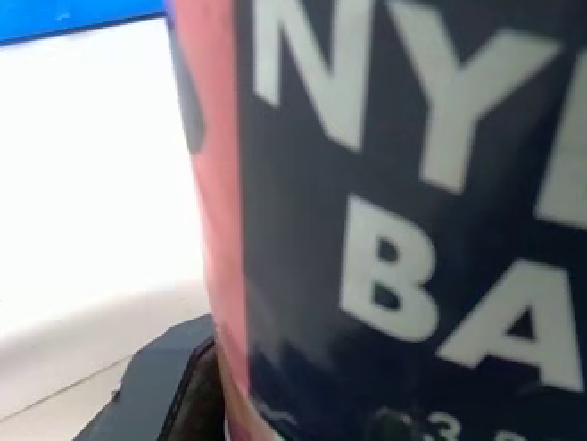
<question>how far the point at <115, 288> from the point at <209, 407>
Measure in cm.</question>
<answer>About 9.6 cm.</answer>
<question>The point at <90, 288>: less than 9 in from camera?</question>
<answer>Yes.</answer>
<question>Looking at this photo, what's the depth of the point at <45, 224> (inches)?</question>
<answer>About 7.2 in.</answer>
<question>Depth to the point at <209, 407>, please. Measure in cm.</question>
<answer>About 7.2 cm.</answer>
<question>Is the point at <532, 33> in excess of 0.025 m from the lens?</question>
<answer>Yes.</answer>
